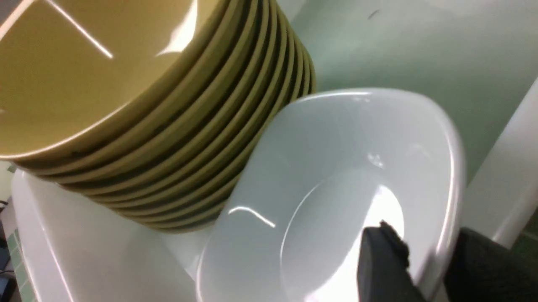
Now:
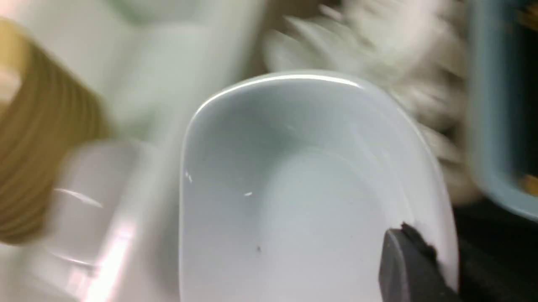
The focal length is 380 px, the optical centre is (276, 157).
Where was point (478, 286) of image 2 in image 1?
on the gripper
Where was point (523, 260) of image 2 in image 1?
out of view
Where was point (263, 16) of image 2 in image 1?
out of view
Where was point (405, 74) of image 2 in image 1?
out of view
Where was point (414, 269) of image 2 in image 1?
on the gripper
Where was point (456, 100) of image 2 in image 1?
out of view
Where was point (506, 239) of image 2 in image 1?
out of view
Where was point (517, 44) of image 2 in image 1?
out of view
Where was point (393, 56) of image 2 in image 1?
out of view
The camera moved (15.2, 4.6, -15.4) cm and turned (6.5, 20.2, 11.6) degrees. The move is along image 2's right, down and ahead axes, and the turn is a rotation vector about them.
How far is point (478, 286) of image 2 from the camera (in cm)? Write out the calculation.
In image 1: it moves with the camera, so can't triangulate
Estimated depth: about 8.5 cm
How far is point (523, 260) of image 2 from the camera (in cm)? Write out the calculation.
In image 1: out of view, so can't triangulate
Estimated depth: about 29.0 cm
